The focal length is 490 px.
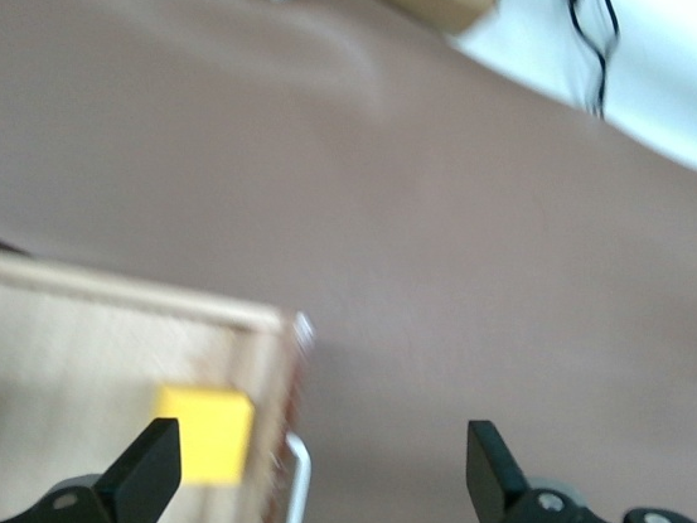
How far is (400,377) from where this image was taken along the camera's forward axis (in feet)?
1.661

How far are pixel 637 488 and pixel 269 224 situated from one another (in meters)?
0.563

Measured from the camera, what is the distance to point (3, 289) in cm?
29.5

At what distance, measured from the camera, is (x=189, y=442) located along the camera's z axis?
0.984 ft

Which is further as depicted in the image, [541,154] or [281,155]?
[541,154]

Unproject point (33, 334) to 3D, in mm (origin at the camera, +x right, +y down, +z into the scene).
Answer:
(-193, 45, 299)

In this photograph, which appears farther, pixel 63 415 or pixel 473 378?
pixel 473 378

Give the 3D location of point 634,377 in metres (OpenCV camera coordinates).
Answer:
(0.372, 0.151, 0.626)

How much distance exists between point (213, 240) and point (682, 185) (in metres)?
0.663

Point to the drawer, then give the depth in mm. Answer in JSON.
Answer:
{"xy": [73, 344], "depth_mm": 307}

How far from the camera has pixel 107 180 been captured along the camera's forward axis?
425 millimetres

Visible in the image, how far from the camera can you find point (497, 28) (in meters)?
0.600

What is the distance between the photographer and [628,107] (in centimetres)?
66.9

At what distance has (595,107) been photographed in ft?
2.128

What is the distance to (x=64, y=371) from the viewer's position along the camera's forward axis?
30.4 centimetres

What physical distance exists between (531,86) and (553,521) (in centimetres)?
61.2

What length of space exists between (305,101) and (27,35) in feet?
0.805

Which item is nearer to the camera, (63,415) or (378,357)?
(63,415)

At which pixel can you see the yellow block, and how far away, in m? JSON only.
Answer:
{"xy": [206, 432], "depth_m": 0.303}
